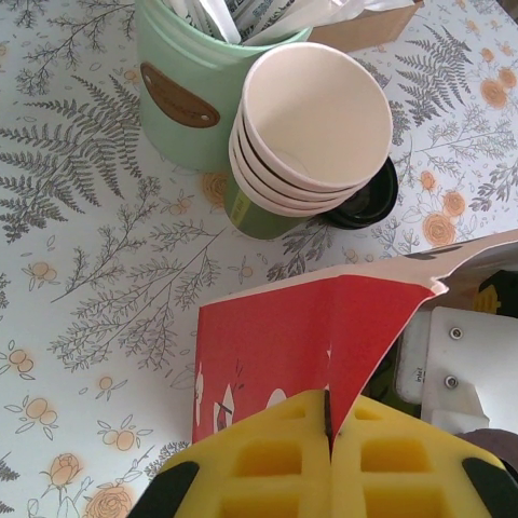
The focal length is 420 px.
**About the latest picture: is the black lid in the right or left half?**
Right.

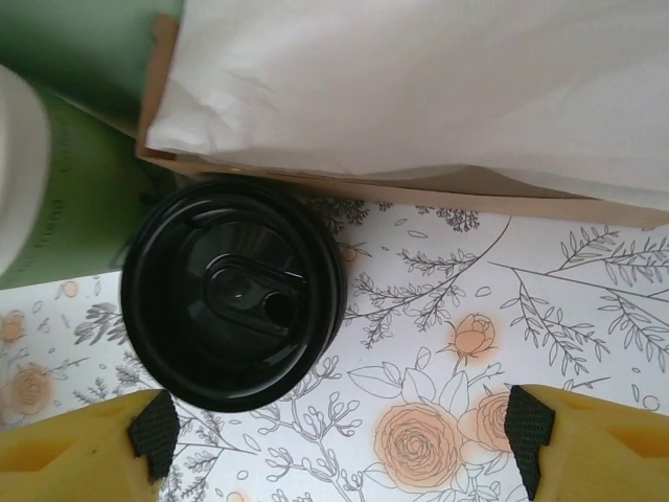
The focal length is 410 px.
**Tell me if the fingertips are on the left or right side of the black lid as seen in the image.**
Right.

